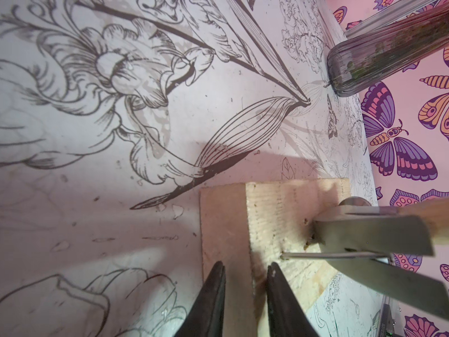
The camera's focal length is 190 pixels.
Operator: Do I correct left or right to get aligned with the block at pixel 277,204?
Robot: right
